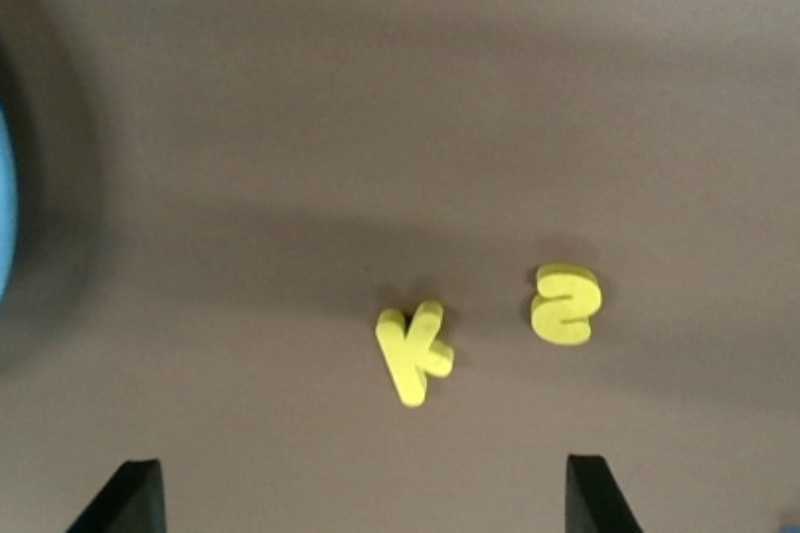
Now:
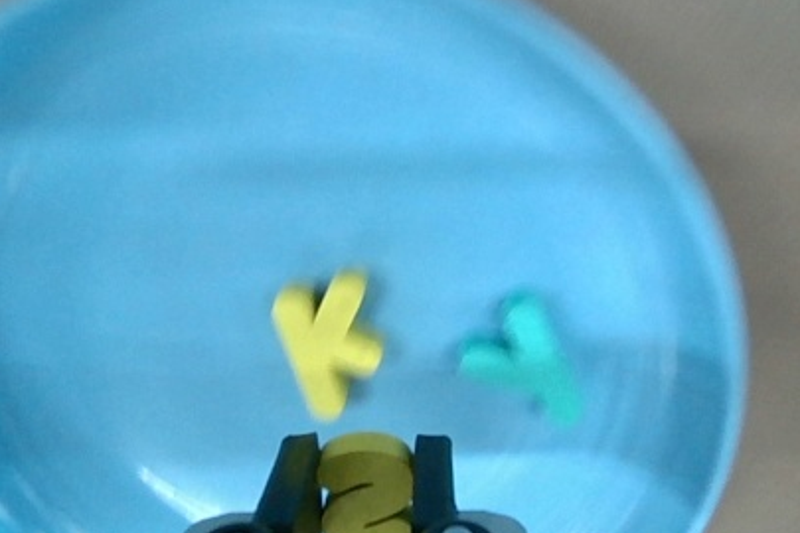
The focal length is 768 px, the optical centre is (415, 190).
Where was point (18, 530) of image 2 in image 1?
out of view
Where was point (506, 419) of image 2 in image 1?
out of view
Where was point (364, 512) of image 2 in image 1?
moved
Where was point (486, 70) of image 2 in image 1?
out of view
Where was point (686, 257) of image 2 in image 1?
out of view
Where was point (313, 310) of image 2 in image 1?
out of view
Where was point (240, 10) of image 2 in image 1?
out of view
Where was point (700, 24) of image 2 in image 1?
out of view
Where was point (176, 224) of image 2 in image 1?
out of view
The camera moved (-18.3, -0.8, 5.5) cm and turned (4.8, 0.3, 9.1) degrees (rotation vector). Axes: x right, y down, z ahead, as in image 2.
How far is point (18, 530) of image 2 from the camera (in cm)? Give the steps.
Match in image 1: out of view, so can't triangulate
Depth by eye ≈ 19.4 cm
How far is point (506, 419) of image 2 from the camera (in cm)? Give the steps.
Match in image 1: out of view, so can't triangulate
Depth by eye ≈ 18.9 cm
